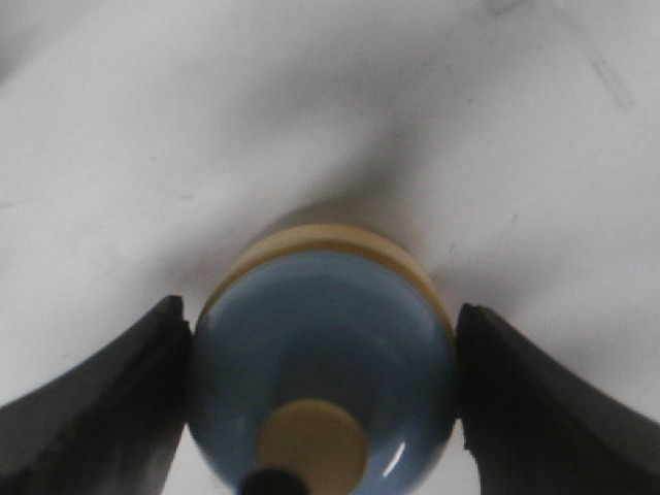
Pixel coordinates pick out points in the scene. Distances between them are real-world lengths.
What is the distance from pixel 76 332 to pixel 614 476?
13.9 centimetres

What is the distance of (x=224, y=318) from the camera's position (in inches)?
3.83

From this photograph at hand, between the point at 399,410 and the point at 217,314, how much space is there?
0.04 m

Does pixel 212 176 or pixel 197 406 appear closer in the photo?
pixel 197 406

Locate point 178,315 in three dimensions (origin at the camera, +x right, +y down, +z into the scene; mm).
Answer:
(-32, 19, 108)

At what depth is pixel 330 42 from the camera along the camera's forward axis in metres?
0.14

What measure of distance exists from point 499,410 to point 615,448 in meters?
0.03

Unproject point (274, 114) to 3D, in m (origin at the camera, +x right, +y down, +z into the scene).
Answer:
(-0.015, -0.030, 0.139)

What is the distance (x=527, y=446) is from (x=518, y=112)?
0.09m

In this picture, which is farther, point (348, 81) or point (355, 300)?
point (348, 81)

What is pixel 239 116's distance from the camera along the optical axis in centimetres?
14.0

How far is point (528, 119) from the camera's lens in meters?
0.14

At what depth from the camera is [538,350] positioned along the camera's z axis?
0.305ft

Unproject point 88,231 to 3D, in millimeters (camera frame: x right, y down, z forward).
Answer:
(-69, 2, 145)

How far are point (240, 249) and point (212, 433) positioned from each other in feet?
0.20

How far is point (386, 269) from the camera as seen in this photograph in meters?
0.10

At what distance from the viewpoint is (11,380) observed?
151 mm

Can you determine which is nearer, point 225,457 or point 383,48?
point 225,457

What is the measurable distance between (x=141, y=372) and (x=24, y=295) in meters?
0.08

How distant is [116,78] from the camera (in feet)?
0.46

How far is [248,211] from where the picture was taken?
14.3cm
